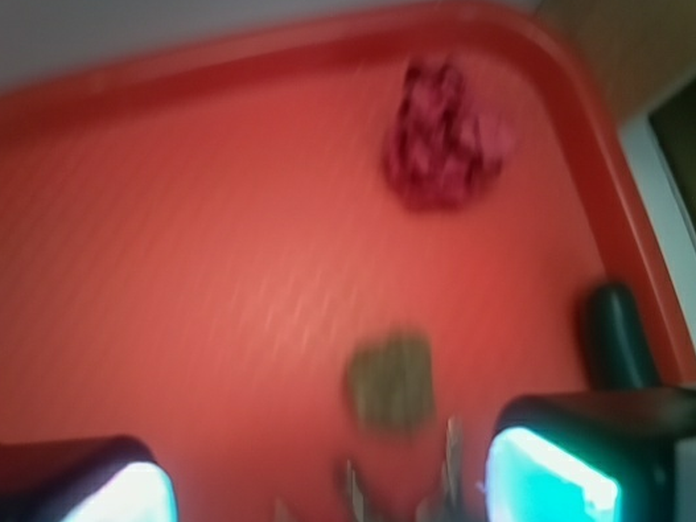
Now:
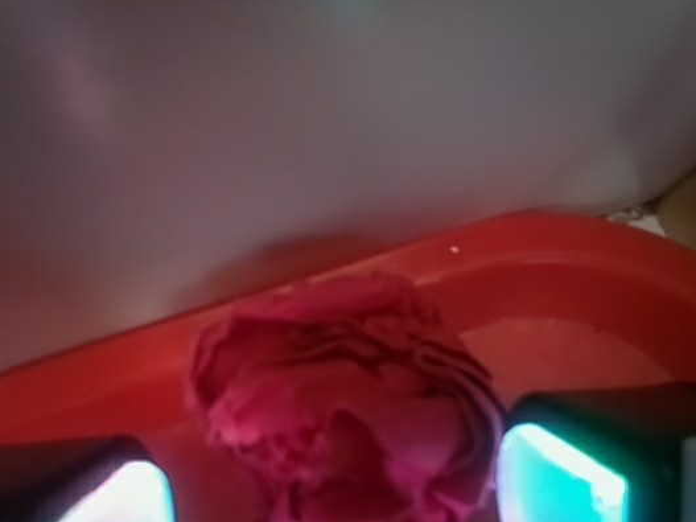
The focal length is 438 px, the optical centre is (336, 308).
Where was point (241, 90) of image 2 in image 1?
out of view
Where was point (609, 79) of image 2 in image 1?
out of view
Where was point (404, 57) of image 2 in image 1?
out of view
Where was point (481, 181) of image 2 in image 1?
out of view
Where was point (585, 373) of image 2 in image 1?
[491, 79]
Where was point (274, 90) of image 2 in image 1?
out of view
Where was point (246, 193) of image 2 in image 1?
out of view
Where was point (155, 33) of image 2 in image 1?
out of view
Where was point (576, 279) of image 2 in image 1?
[488, 29]
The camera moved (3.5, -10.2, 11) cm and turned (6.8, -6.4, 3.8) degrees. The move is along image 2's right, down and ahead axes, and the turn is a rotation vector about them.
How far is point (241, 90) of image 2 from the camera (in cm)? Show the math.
In image 1: out of view, so can't triangulate
Depth ≈ 4.6 cm
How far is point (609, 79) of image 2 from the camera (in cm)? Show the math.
In image 1: out of view, so can't triangulate
Depth ≈ 5.9 cm
